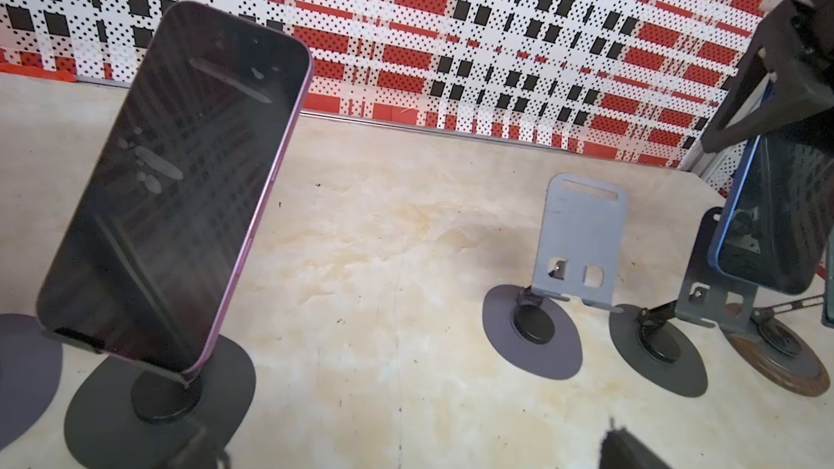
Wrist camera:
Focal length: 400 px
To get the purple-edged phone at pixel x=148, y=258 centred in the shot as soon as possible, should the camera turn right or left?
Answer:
left
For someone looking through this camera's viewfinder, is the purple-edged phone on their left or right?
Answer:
left
